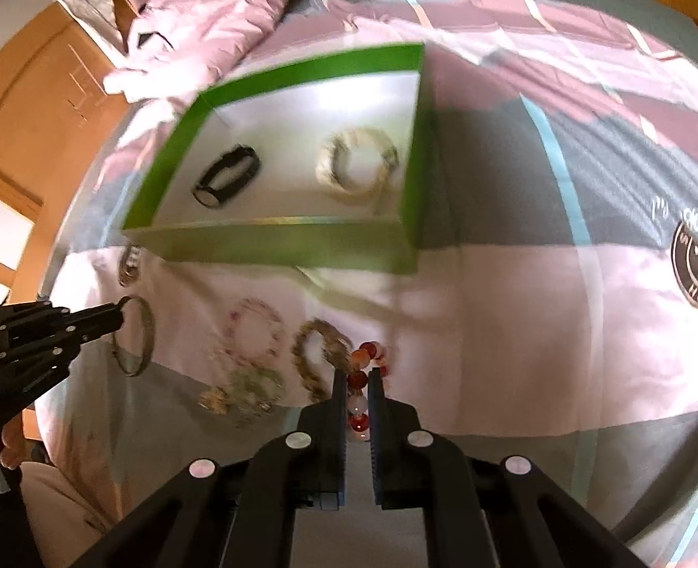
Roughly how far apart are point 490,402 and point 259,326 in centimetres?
17.9

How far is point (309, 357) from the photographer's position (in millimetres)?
222

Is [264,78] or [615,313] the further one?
[264,78]

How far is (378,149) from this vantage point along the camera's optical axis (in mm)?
248

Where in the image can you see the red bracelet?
[359,357]

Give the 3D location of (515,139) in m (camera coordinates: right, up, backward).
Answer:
(0.150, 0.133, -0.237)

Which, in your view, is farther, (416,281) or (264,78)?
(264,78)

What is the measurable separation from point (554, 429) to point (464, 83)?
1.064ft

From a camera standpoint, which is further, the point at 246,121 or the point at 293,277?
the point at 246,121

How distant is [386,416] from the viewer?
82mm

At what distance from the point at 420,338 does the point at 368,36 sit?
451mm

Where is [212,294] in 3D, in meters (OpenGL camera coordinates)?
(-0.126, -0.008, -0.273)

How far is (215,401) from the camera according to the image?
8.77 inches

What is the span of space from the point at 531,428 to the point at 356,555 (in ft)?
0.48

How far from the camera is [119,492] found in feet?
0.75

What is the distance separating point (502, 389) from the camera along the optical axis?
0.17 metres

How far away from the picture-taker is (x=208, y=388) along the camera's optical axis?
23.9cm

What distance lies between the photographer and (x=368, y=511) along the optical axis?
0.555 feet
